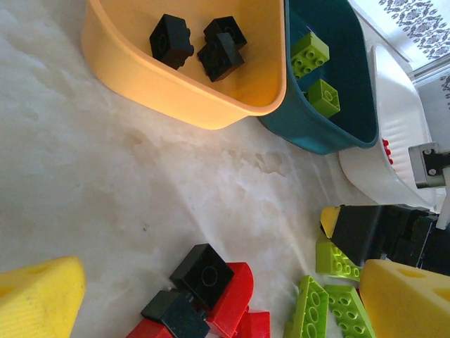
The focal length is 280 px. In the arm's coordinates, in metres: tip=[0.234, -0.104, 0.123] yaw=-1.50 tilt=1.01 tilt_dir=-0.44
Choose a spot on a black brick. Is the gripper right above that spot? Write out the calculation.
Black brick: at (204, 274)
Where the gripper would land: (115, 274)
Gap right in the picture ≈ 0.052 m
Gap up in the picture ≈ 0.001 m
Picture right, in the arm's axes = (cos(yaw), sin(yaw)) = (cos(-1.50), sin(-1.50)) = (0.071, -0.997)
Picture up, in the arm's axes = (-sin(yaw), cos(yaw)) = (0.997, 0.071)
Move = gap right * picture right + gap up * picture up = 0.052 * (0.071, -0.997) + 0.001 * (0.997, 0.071) = (0.005, -0.052) m
Goal = tip + move = (0.234, -0.104) + (0.005, -0.052) = (0.239, -0.156) m
Length of the move = sqrt(0.005^2 + (-0.052)^2) = 0.052 m
Lined up (within 0.02 m)? 0.052 >= 0.02, so no
